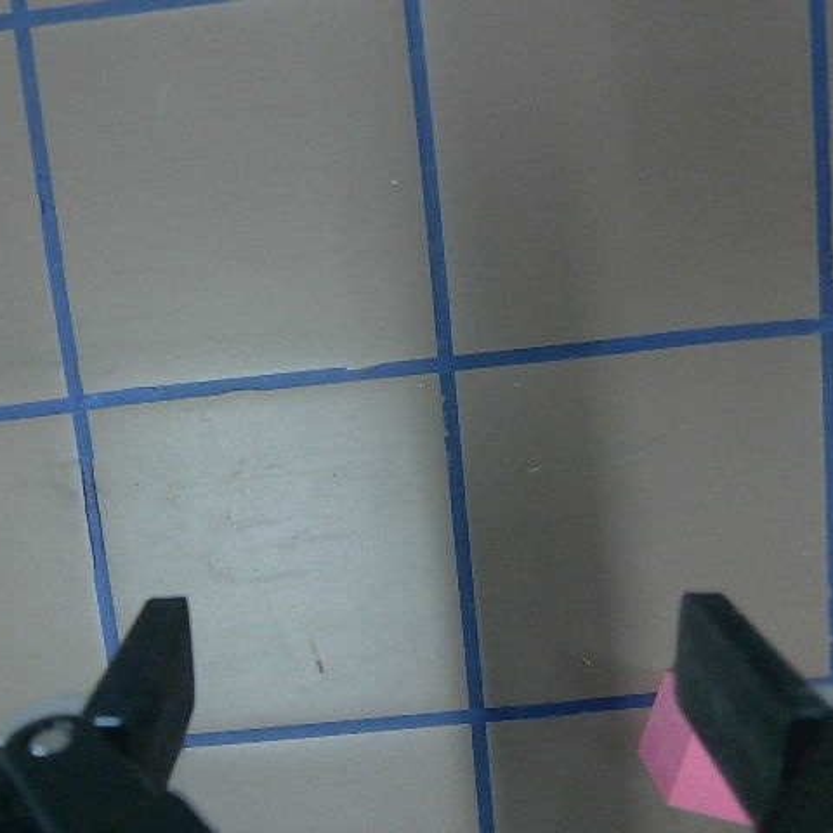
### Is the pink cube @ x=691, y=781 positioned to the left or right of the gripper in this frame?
Right

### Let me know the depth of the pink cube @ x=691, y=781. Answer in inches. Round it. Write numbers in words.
Nineteen inches

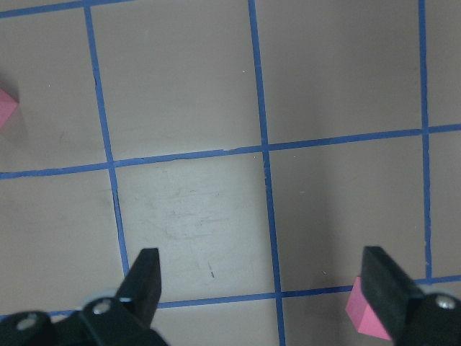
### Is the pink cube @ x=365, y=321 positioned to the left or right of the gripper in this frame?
Right

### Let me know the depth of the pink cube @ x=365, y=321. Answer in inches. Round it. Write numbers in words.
Nineteen inches

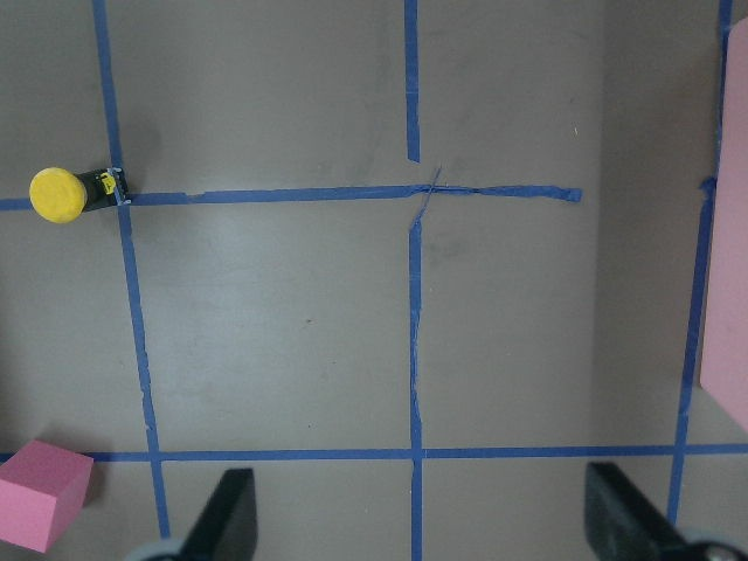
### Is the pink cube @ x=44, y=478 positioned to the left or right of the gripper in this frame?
Left

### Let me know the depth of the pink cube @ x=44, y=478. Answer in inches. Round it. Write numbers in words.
Eighteen inches

